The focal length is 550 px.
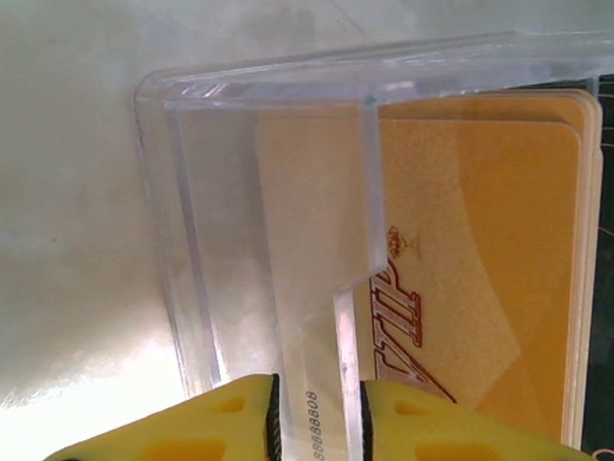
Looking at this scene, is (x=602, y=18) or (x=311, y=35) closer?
(x=311, y=35)

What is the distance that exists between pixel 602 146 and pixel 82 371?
0.320ft

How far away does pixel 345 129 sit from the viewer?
0.292ft

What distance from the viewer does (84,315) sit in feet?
0.326

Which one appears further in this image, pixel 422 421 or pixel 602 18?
pixel 602 18

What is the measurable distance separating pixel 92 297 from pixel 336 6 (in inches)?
2.85

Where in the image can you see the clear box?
[179, 286]

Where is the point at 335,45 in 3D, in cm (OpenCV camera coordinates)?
(0.6, -3.7, 10.9)

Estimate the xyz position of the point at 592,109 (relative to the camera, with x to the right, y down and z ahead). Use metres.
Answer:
(0.038, -0.016, 0.071)

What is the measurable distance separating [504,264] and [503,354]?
0.016 metres

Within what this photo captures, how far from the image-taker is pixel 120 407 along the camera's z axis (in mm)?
107

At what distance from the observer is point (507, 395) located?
0.295 feet

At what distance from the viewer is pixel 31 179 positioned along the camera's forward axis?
89 millimetres

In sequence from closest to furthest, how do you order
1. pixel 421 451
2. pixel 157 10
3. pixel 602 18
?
pixel 421 451, pixel 157 10, pixel 602 18

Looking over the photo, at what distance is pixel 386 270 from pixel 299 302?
21 millimetres

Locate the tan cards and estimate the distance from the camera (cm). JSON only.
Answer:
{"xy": [492, 258], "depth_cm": 8.4}

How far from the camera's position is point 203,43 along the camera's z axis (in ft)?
0.316

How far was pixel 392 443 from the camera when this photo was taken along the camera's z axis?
0.227 feet

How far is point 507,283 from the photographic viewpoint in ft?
0.274
